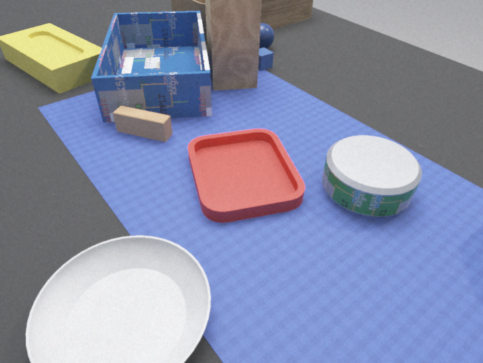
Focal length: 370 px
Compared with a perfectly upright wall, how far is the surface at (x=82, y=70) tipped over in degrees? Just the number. 0
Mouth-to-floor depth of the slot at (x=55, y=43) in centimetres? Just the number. 0.7
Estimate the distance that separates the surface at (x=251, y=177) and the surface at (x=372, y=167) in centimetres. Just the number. 11.3
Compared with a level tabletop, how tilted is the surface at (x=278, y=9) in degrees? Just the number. 90
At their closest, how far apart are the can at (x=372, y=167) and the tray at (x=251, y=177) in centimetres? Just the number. 2.1
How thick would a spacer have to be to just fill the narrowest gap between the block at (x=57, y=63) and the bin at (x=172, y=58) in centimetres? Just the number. 0.4
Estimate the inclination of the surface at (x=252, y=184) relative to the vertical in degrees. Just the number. 90
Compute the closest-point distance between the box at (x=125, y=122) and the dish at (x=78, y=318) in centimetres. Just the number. 15.0
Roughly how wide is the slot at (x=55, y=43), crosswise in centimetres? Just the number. 3.0
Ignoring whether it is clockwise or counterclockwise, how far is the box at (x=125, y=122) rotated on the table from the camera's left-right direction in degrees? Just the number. 19
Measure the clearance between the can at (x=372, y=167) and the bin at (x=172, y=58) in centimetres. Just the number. 15.9
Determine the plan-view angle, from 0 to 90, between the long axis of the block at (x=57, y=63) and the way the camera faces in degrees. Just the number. 50
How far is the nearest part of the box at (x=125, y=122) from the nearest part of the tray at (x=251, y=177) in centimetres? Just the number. 3.4
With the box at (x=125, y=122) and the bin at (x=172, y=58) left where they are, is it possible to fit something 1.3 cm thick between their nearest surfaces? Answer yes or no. No
